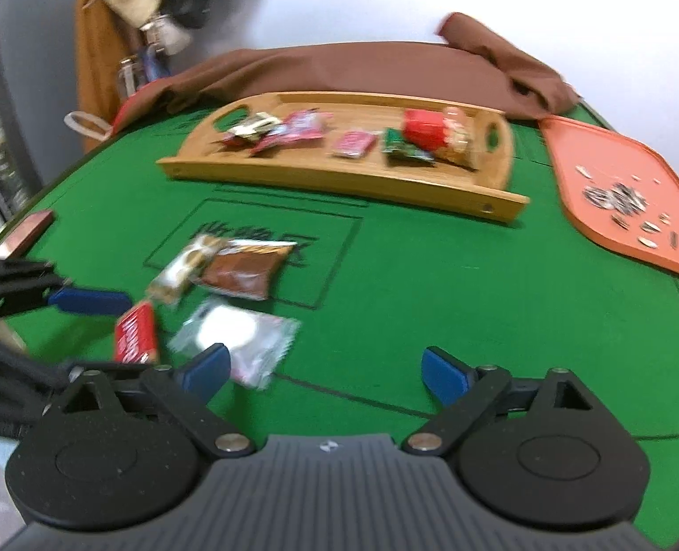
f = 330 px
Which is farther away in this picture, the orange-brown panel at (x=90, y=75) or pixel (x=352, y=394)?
the orange-brown panel at (x=90, y=75)

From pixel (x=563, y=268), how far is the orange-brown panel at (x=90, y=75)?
128.3 cm

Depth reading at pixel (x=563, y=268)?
20.9 cm

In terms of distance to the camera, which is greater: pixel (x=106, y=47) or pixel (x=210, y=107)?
pixel (x=106, y=47)

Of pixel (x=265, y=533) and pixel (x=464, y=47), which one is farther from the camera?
pixel (x=464, y=47)

